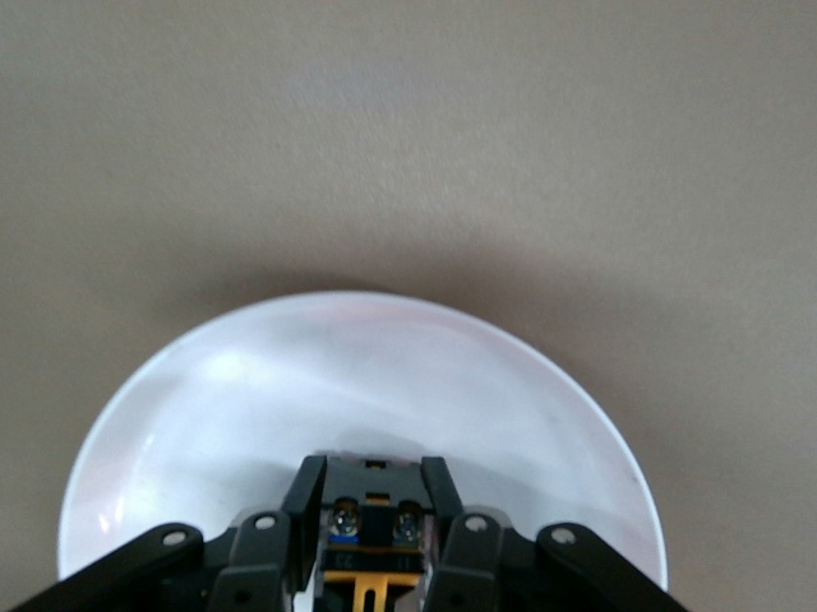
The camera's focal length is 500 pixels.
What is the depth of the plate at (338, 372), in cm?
14.3
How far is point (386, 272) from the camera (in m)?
0.152
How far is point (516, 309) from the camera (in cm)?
15.2
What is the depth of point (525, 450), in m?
0.148
